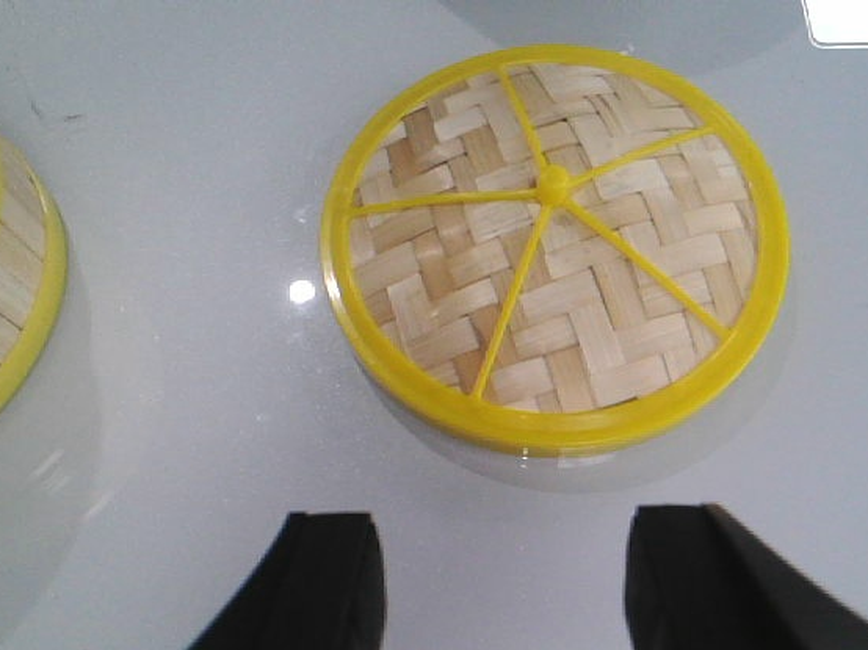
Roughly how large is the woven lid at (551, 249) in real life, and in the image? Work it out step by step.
Physical span: about 21.5 cm
Edges: (323, 249), (785, 249)
Apparent span = 785 - 323 = 462 px
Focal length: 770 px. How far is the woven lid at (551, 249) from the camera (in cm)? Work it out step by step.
Distance = focal length * physical span / apparent span = 770 * 21.5 / 462 = 35.8 cm
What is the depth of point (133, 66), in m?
0.438
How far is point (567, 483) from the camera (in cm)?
33.4
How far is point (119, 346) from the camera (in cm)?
36.6
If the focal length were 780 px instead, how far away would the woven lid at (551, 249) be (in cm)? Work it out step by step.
Distance = focal length * physical span / apparent span = 780 * 21.5 / 462 = 36.3 cm
